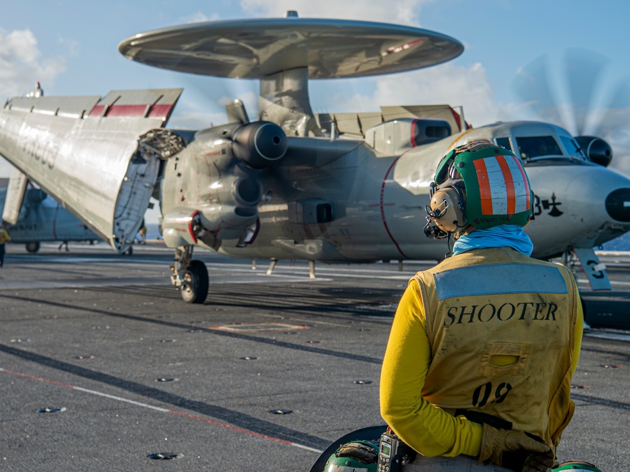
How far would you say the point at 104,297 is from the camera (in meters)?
17.7

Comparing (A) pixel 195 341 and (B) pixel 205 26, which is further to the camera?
(B) pixel 205 26

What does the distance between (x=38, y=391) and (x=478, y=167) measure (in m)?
6.32

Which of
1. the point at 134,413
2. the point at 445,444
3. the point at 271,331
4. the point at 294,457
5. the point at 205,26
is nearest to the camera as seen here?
the point at 445,444

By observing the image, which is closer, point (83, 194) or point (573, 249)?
point (573, 249)

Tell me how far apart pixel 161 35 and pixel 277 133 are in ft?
13.7

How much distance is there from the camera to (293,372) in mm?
8488

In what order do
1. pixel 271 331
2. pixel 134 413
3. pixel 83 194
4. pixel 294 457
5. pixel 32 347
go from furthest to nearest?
pixel 83 194 > pixel 271 331 > pixel 32 347 > pixel 134 413 > pixel 294 457

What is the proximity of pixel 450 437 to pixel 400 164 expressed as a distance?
1160 cm

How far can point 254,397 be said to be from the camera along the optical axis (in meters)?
7.17

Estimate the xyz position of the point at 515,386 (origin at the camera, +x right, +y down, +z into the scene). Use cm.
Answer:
(67, 50, 234)

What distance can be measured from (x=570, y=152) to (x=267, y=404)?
753 centimetres

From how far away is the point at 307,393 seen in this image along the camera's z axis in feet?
24.0

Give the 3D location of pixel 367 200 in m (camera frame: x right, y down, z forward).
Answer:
(1.05, -0.70, 13.94)

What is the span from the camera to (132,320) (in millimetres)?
13265

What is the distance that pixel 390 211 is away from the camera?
13410 millimetres

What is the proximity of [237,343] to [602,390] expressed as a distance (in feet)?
17.4

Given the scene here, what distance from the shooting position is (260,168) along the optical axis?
14.4 meters

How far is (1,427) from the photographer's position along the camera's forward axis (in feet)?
19.9

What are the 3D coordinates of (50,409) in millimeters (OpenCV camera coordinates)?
(-2504, 1641, 6686)

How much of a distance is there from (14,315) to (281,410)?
29.7 ft

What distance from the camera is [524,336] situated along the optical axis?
2.32 meters
